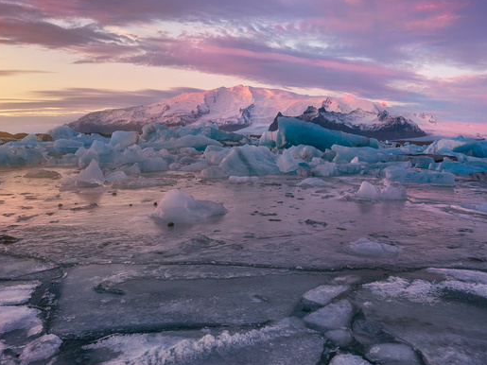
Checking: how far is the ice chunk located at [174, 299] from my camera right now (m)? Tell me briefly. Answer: 2.87m.
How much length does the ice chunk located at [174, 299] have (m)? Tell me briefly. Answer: 1.61m or so.
